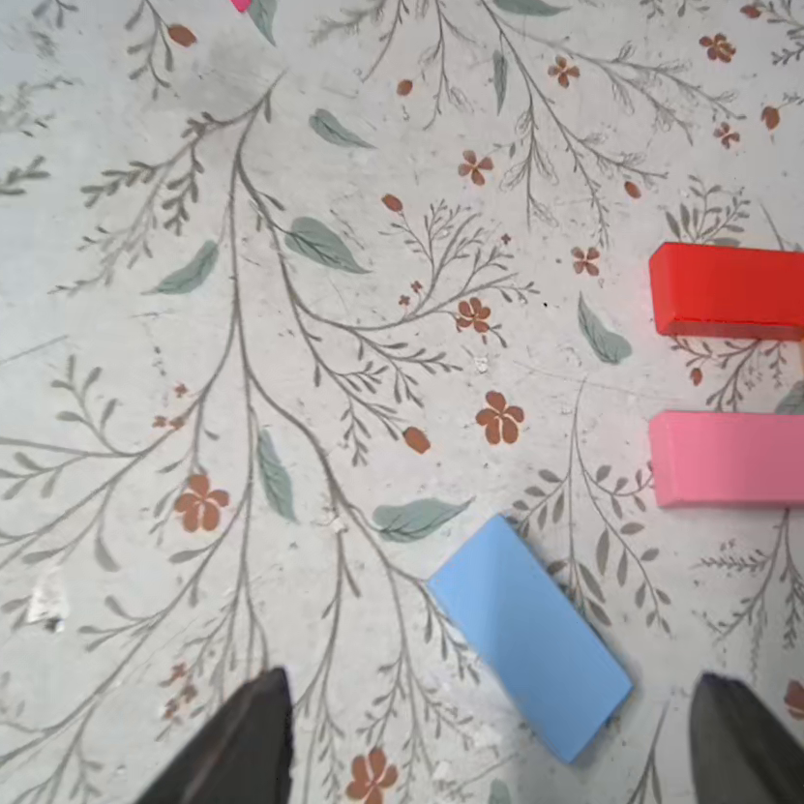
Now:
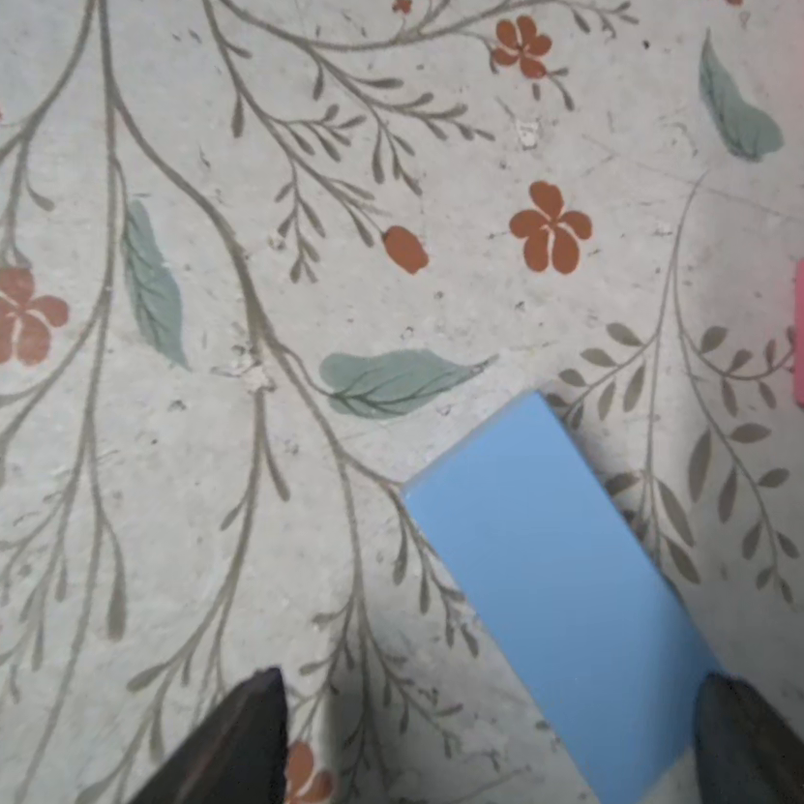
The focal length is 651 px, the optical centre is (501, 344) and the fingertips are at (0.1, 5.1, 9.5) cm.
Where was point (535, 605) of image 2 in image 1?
[514, 648]
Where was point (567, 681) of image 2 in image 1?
[538, 695]
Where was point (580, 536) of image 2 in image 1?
[535, 602]
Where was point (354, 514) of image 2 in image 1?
[399, 601]
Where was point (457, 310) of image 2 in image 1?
[449, 472]
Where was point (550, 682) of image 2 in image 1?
[526, 697]
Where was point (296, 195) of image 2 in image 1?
[352, 416]
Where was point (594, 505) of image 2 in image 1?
[541, 582]
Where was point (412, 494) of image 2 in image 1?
[432, 586]
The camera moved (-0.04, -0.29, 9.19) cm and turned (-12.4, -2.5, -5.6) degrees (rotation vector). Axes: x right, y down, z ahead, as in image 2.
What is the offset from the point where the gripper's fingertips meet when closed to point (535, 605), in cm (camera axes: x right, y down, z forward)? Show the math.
Same point in image 1: (514, 648)
Lens distortion: small, but non-square pixels can throw off triangulation
Depth ≈ 10.5 cm
Right of the camera ≈ 0.6 cm
Down from the camera ≈ 3.9 cm
Offset = (right, down, depth) − fingertips = (0.6, 3.9, 10.5) − (0.1, 5.1, 9.5) = (0.5, -1.2, 1.0) cm
Would closing now pinch that exact spot? maybe
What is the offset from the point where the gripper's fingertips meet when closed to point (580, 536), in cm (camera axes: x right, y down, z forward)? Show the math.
Same point in image 1: (535, 602)
Lens distortion: small, but non-square pixels can throw off triangulation
Depth ≈ 10.5 cm
Right of the camera ≈ 1.3 cm
Down from the camera ≈ 2.9 cm
Offset = (right, down, depth) − fingertips = (1.3, 2.9, 10.5) − (0.1, 5.1, 9.5) = (1.2, -2.2, 1.0) cm
Would closing now pinch that exact spot? no
